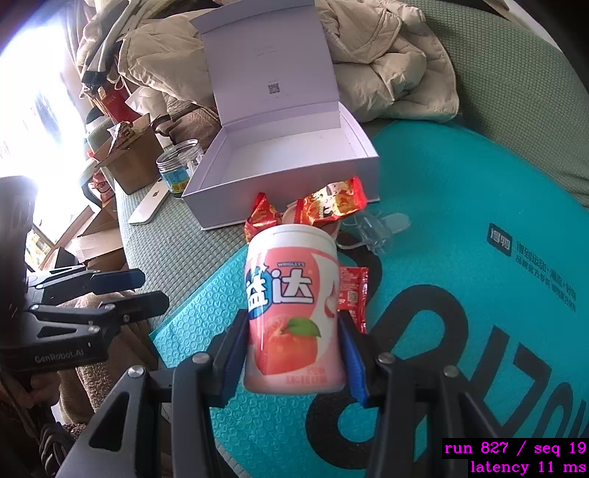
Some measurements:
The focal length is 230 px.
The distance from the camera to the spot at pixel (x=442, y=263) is 18.5 cm.
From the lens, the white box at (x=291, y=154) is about 33.8 cm away.
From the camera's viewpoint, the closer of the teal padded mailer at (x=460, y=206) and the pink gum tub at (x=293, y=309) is the pink gum tub.
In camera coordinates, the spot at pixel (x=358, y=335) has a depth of 9.0 cm.
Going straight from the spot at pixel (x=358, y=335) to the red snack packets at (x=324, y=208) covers 13.1 cm.
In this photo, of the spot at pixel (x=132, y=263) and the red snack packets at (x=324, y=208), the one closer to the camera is the red snack packets at (x=324, y=208).
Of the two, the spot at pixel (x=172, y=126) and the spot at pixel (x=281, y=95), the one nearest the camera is the spot at pixel (x=281, y=95).
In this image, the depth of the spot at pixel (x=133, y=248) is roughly 30.4 cm.
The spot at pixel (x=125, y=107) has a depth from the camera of 58.6 cm.
